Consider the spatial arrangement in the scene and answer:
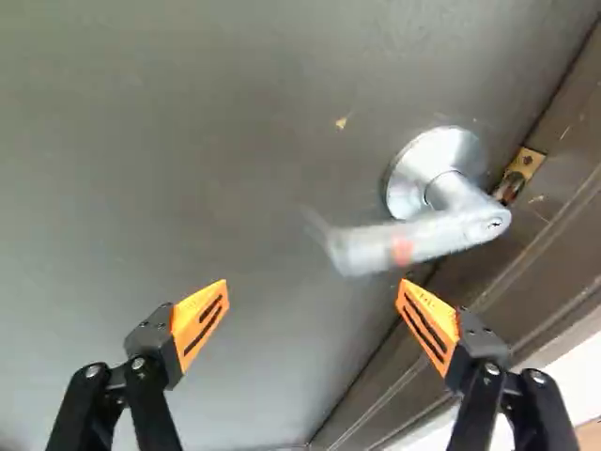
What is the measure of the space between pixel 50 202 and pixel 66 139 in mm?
52

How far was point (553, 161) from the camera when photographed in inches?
6.14

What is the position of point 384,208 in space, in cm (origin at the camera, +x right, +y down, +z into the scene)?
(6.1, -2.1, 18.2)

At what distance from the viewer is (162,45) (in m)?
0.110

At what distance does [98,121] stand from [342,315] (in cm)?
26.5

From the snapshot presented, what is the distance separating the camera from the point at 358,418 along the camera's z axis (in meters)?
0.414

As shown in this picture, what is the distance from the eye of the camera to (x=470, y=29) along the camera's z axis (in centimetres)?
11.7

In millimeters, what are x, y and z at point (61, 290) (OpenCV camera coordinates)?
(-225, 51, 198)

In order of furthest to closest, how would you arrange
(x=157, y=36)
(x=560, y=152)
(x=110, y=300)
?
1. (x=110, y=300)
2. (x=560, y=152)
3. (x=157, y=36)

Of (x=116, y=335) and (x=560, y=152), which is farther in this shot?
(x=116, y=335)

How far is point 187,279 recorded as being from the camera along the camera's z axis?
0.206m

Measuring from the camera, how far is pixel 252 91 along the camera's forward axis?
0.126m

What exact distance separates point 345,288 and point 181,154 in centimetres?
18.6

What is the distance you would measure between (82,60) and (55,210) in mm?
106

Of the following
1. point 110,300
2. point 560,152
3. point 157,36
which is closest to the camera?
point 157,36

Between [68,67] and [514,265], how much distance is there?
323 millimetres

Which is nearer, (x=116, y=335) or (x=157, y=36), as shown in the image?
(x=157, y=36)

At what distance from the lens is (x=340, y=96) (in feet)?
0.430

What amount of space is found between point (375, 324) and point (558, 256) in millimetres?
187

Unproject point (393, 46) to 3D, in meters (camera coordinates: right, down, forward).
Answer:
(0.046, -0.101, 0.119)

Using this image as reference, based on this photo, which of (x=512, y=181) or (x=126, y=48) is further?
(x=512, y=181)

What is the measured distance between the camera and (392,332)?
0.303 metres

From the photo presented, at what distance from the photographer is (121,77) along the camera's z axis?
0.116 meters
